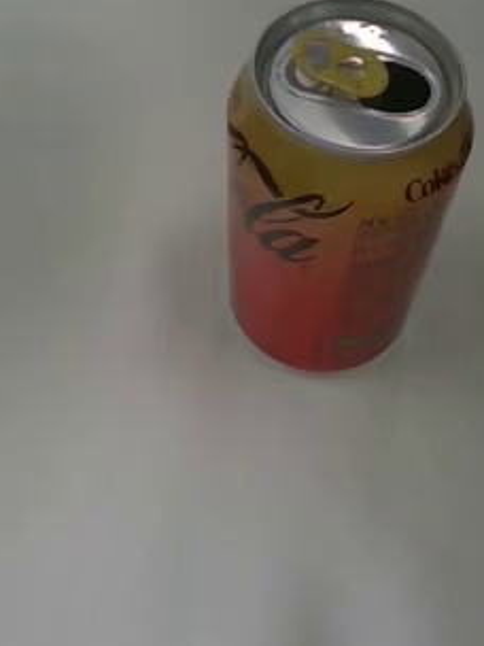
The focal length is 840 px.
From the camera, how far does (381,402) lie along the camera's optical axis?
29.6 centimetres

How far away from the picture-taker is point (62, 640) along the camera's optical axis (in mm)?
263

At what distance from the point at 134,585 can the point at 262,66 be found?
0.162 m

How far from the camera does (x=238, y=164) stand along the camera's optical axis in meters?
0.218

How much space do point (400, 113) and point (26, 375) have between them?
0.547 ft

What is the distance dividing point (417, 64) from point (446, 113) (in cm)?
1.7

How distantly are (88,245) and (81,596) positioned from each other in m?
0.126

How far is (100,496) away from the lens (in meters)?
0.282

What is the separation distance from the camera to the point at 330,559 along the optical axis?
27.3 cm

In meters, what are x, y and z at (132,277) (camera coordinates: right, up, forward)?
(-0.041, 0.018, 0.318)

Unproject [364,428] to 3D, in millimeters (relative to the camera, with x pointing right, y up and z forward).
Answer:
(42, -35, 292)

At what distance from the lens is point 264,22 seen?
0.379 m

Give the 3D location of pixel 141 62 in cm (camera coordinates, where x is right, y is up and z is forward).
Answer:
(-4.6, 11.8, 36.7)

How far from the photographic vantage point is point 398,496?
282 millimetres

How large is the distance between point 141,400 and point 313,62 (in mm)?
140

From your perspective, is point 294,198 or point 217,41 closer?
point 294,198

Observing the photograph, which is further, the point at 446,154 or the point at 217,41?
the point at 217,41

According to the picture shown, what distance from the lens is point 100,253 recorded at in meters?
0.322

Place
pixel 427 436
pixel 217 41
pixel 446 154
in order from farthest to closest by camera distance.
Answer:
pixel 217 41 > pixel 427 436 > pixel 446 154

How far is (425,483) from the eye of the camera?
0.283m

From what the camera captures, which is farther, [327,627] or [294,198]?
[327,627]

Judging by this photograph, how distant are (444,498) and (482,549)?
0.062 feet

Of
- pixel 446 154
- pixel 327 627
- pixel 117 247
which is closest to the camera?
pixel 446 154
